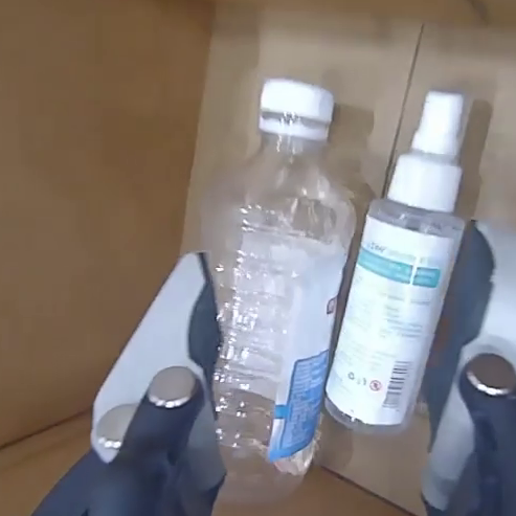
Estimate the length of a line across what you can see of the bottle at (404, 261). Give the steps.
Real span ≈ 13.8 cm
Opposite edges: (357, 431), (451, 93)
Apparent span = √((451 − 357)² + (431 − 93)²) = 351 px
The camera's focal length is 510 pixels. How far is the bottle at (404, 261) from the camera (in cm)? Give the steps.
Depth = focal length × real span / apparent span = 510 × 13.8 / 351 = 20.1 cm
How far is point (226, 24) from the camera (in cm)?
24.8
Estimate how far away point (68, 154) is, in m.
0.21
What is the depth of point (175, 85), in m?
0.25
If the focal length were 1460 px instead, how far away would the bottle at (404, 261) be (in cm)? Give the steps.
Depth = focal length × real span / apparent span = 1460 × 13.8 / 351 = 57.4 cm
